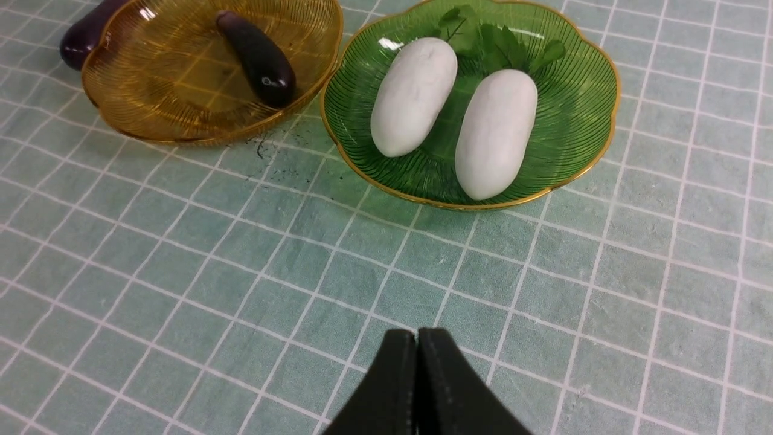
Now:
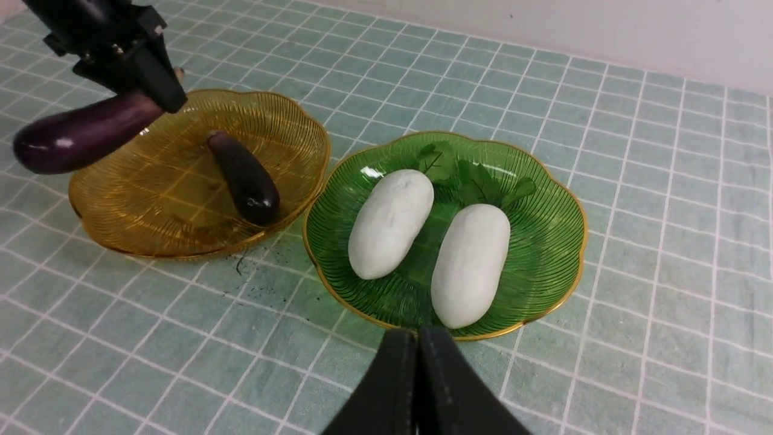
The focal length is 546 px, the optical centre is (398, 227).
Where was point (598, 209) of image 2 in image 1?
[631, 71]
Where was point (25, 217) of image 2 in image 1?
[43, 112]
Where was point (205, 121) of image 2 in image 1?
[212, 3]
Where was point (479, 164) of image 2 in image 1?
[504, 28]
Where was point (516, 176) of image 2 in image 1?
[544, 39]
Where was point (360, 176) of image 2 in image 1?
[376, 50]
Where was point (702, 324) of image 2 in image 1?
[739, 184]
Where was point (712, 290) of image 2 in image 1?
[751, 150]
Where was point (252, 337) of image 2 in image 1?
[278, 217]
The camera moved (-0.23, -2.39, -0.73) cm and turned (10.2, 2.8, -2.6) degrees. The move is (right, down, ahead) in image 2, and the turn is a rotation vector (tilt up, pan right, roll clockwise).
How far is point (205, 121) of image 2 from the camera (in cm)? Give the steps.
Same point in image 1: (212, 3)
Lens distortion: small
Corrected for the turn = (212, 3) rotated by (-10.2, -2.8, 2.6) degrees = (201, 99)
Disparity in y = 99 - 121 = -22 px
Pixels from centre = 99 - 227 = -128 px
Depth = (focal length × move down - pixels from centre × move ahead) / disparity = (546 × (-2.39) - (-128) × (-0.73)) / (-22) = (-1304.94 - 93.44) / (-22) = -1398.38 / (-22) = 63.6 cm
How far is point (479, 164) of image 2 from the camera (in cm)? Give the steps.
Same point in image 1: (504, 28)
Lens distortion: small
Corrected for the turn = (504, 28) rotated by (-10.2, -2.8, 2.6) degrees = (479, 138)
Disparity in y = 138 - 164 = -26 px
Pixels from centre = 138 - 227 = -89 px
Depth = (focal length × move down - pixels from centre × move ahead) / disparity = (546 × (-2.39) - (-89) × (-0.73)) / (-26) = (-1304.94 - 64.97) / (-26) = -1369.91 / (-26) = 52.7 cm
